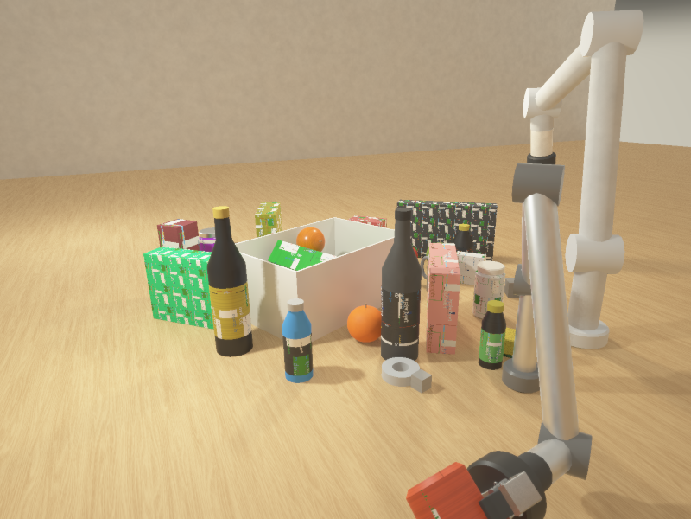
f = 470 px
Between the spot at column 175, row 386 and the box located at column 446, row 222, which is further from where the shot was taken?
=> The box located at column 446, row 222.
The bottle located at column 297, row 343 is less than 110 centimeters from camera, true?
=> Yes.
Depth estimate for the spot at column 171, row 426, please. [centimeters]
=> 75.8 centimeters.
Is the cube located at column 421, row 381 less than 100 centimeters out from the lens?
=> Yes.
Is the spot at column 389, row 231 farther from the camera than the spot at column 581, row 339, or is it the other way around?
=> The spot at column 389, row 231.
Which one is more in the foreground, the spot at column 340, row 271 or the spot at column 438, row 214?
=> The spot at column 340, row 271.
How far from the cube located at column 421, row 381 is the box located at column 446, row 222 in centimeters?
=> 75.2 centimeters.
